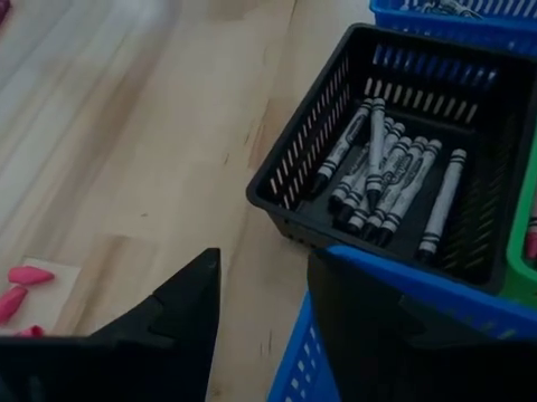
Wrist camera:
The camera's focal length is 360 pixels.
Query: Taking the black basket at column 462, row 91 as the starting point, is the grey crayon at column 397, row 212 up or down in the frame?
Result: Down.
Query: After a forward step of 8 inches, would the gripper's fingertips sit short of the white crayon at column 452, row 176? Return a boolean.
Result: False
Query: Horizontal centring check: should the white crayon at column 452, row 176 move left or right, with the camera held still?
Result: Left.
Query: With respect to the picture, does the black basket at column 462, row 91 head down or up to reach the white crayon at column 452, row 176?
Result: Down.
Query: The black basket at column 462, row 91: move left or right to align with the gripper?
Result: Left.
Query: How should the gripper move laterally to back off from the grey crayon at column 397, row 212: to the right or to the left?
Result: Left.
